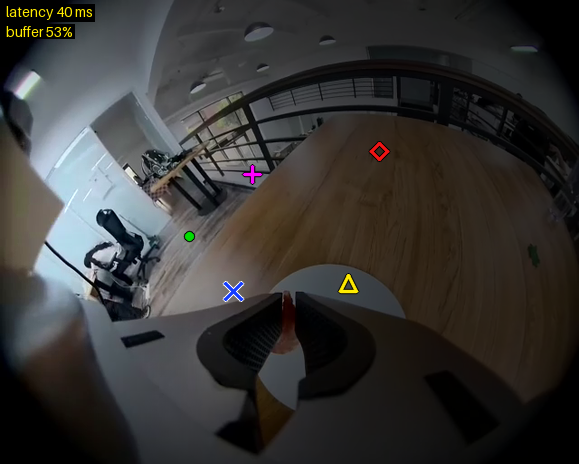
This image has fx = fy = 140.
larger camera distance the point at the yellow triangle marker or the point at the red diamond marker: the point at the red diamond marker
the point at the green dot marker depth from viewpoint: 154.1 cm
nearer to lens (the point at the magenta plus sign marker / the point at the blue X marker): the point at the blue X marker
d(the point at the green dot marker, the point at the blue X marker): 184.8 cm
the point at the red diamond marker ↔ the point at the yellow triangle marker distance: 28.5 cm
